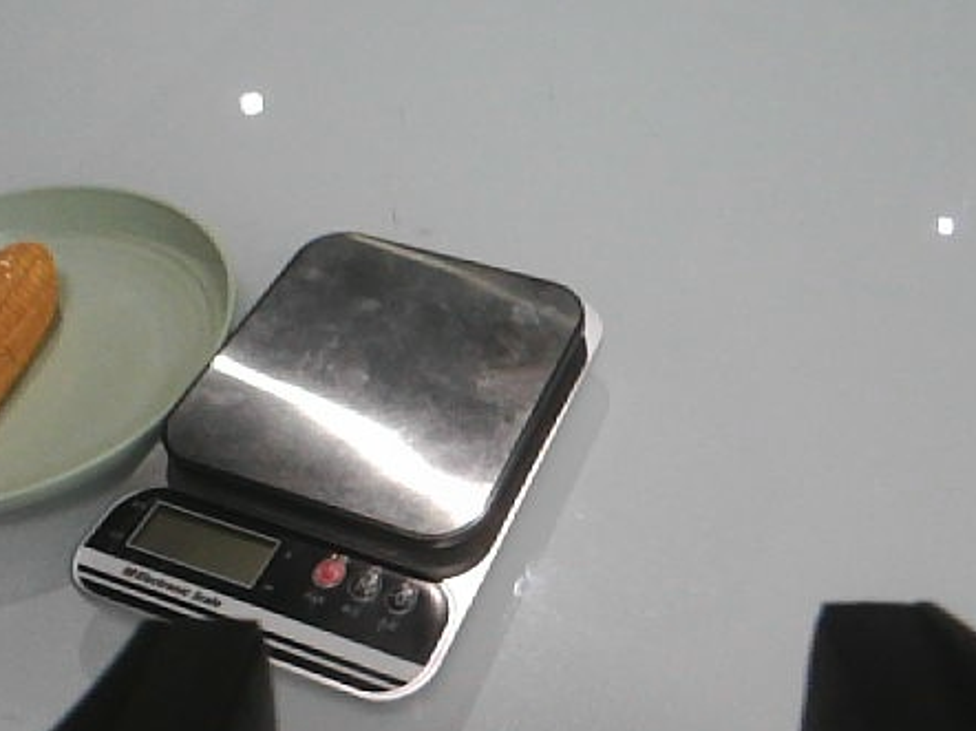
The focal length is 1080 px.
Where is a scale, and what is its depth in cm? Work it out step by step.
Pixel: (356, 447)
Endpoints: (200, 378), (506, 527)
Size in the image = √((506 − 200)² + (527 − 378)²) = 340 px
Physical size ≈ 14.0 cm
Distance from the camera = focal length × physical size / size in the image = 1080 × 14.0 / 340 = 44.5 cm
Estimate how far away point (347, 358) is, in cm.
44.7
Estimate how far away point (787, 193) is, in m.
0.585
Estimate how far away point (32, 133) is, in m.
0.639
